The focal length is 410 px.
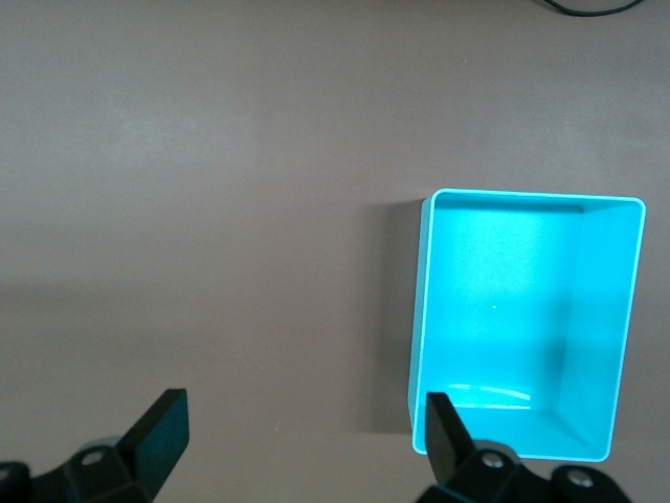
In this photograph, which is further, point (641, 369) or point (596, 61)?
point (641, 369)

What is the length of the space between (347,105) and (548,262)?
348mm

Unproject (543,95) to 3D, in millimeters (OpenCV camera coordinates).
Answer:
(271, -206, 527)

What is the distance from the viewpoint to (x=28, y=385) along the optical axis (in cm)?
59.0

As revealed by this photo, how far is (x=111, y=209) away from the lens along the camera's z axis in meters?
0.553

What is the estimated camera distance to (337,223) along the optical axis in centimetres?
55.3

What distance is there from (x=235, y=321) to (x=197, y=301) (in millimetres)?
60

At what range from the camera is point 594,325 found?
1.701ft

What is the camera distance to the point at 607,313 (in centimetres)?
49.5

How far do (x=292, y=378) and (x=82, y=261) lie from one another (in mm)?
340

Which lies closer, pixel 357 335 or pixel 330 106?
pixel 330 106

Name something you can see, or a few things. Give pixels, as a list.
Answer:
- bin (523, 200)

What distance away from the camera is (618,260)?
47.7cm

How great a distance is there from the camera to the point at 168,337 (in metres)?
0.578

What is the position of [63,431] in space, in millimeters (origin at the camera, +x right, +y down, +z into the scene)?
(-410, 266, 600)

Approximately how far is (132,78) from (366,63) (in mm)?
309

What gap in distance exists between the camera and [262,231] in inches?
21.86
